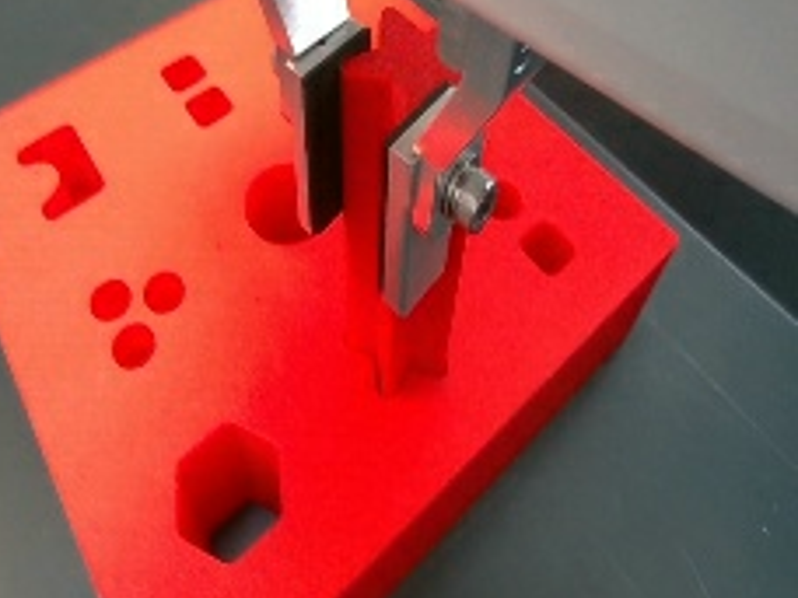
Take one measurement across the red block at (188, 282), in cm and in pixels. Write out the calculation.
Real size ≈ 23.9 cm
Edges: (4, 113), (449, 523)
Size in pixels = √((449 − 4)² + (523 − 113)²) = 605 px
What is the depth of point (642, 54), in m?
0.07
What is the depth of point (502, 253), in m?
0.21
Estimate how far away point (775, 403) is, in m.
0.24
